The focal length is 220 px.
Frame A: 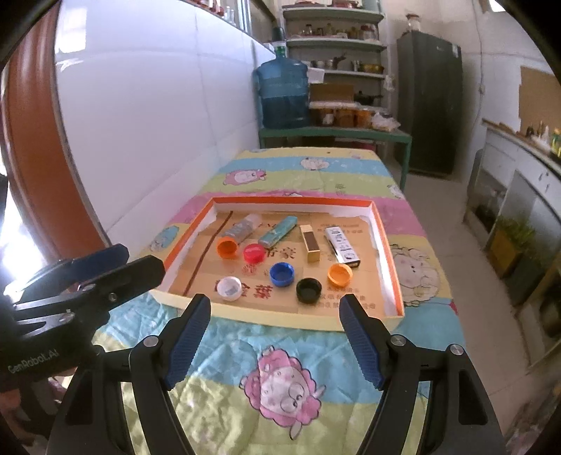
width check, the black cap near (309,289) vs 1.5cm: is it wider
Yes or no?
yes
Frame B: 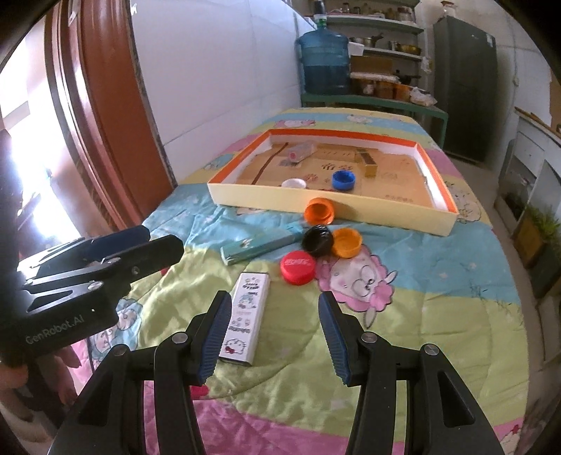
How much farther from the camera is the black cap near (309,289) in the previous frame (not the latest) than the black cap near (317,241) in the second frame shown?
5.6cm
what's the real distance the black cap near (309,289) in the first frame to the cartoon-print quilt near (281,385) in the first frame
11.5cm
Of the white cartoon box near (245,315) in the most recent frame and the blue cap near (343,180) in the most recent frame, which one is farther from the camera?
the blue cap
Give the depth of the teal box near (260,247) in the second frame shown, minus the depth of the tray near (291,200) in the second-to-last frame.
-17.5cm
